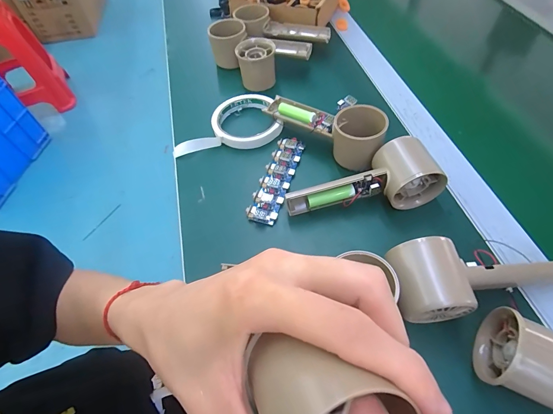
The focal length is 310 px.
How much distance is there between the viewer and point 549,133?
3.825ft

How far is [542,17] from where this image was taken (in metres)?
1.021

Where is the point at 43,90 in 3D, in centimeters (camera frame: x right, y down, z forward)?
(-101.2, -50.7, 134.6)

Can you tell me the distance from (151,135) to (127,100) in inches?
10.23

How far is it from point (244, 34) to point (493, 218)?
0.412 metres

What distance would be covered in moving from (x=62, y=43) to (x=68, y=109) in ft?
1.919

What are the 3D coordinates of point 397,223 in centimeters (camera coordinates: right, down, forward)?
(13.1, 1.8, 33.6)

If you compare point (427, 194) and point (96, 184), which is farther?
point (96, 184)

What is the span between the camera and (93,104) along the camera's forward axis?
1.454 metres

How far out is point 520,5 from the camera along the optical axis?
1026 millimetres

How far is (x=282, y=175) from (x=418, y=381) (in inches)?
11.18

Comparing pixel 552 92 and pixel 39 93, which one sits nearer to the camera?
pixel 552 92

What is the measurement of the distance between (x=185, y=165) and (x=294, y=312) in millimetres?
324

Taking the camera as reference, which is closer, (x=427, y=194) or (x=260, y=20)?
(x=427, y=194)

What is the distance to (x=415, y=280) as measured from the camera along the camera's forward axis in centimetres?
24.7

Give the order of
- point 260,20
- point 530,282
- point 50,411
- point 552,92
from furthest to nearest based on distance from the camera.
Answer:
point 552,92 > point 260,20 > point 50,411 > point 530,282

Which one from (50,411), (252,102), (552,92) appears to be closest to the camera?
(50,411)

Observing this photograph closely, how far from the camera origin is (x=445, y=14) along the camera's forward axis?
124.2cm

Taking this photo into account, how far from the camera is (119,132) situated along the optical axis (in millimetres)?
1379

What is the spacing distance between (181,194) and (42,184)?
3.900ft

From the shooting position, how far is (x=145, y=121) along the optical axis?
4.486ft

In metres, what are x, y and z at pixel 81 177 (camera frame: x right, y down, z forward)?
(-0.826, -0.127, 1.315)

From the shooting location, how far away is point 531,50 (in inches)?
43.29
